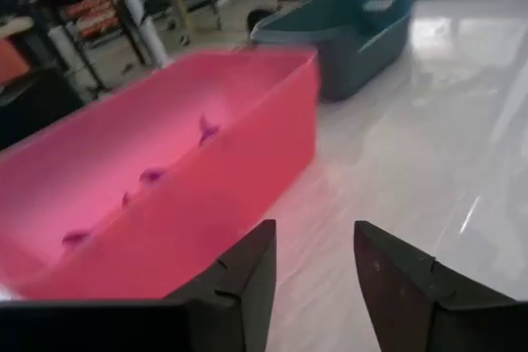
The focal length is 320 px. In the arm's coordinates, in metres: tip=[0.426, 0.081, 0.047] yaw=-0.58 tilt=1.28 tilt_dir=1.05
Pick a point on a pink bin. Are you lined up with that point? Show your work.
Pink bin: pixel (115, 161)
Spot straight below the gripper: (330, 307)
Gap right in the picture ≈ -0.135 m
Gap up in the picture ≈ 0.106 m
Picture right, in the arm's axes = (cos(yaw), sin(yaw)) = (cos(-0.58), sin(-0.58)) = (0.836, -0.548)
Picture up, in the arm's axes = (-sin(yaw), cos(yaw)) = (0.548, 0.836)
Move = gap right × picture right + gap up × picture up = -0.135 × (0.836, -0.548) + 0.106 × (0.548, 0.836) = (-0.055, 0.163) m
Goal = tip + move = (0.426, 0.081) + (-0.055, 0.163) = (0.371, 0.244) m
Length of the move = √((-0.055)² + 0.163²) = 0.172 m
Lined up (within 0.02 m)? 0.172 ≥ 0.02, so no
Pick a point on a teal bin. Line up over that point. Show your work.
Teal bin: pixel (364, 22)
Spot straight below the gripper: (330, 307)
Gap right in the picture ≈ 0.075 m
Gap up in the picture ≈ 0.312 m
Picture right, in the arm's axes = (cos(yaw), sin(yaw)) = (cos(-0.58), sin(-0.58)) = (0.836, -0.548)
Picture up, in the arm's axes = (-sin(yaw), cos(yaw)) = (0.548, 0.836)
Move = gap right × picture right + gap up × picture up = 0.075 × (0.836, -0.548) + 0.312 × (0.548, 0.836) = (0.234, 0.220) m
Goal = tip + move = (0.426, 0.081) + (0.234, 0.220) = (0.660, 0.301) m
Length of the move = √(0.234² + 0.220²) = 0.321 m
Already lined up (within 0.02 m)? 0.321 ≥ 0.02, so no
